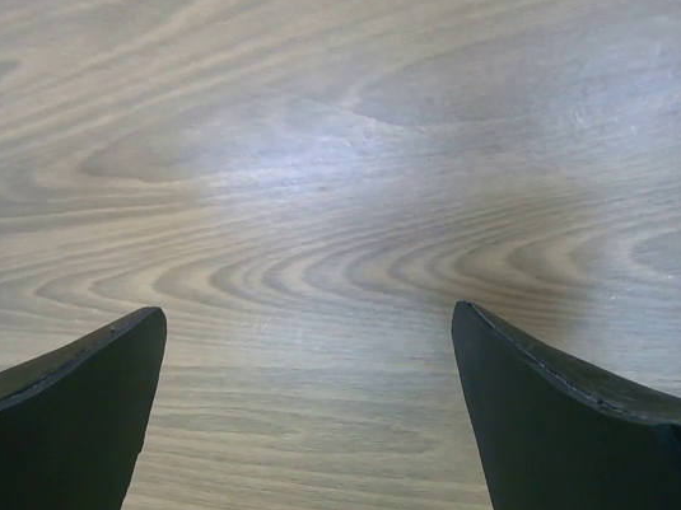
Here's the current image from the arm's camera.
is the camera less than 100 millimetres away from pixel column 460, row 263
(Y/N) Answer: N
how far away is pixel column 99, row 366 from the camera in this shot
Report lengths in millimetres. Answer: 105 millimetres
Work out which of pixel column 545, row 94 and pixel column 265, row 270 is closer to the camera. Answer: pixel column 545, row 94
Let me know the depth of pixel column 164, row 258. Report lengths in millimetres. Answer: 251 millimetres
